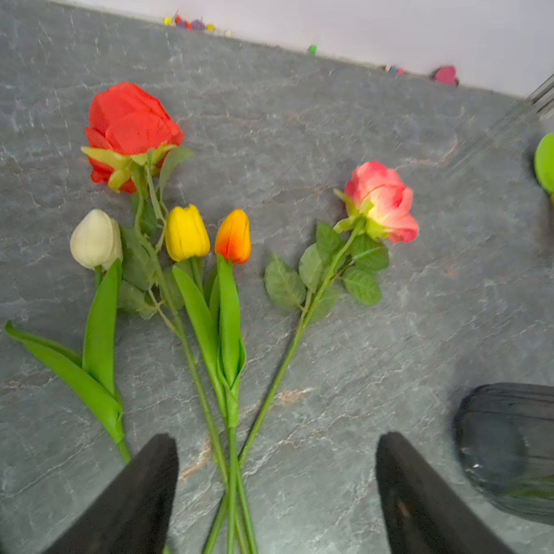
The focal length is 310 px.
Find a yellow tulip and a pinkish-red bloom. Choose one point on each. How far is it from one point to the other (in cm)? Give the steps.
Yellow tulip: at (186, 231), depth ≈ 25.9 cm
Pinkish-red bloom: at (374, 185), depth ≈ 31.3 cm
Offset in the image plane ≈ 18.1 cm
Depth offset = 31.3 − 25.9 = 5.4 cm
Straight-line distance = √(offset in the image plane² + depth offset²) = √(18.1² + 5.4²) = 18.9 cm
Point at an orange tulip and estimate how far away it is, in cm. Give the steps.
Location: (232, 239)
Edge pixels: (233, 211), (233, 262)
Apparent size = 262 − 211 = 51 px
Real size ≈ 4.4 cm
Distance = focal length × real size ÷ apparent size = 310 × 4.4 ÷ 51 = 26.7 cm
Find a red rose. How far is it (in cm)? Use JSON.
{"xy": [131, 123], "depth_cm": 25.9}
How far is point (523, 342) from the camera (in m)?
0.37
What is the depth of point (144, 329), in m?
0.26
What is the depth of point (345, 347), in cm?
30.0
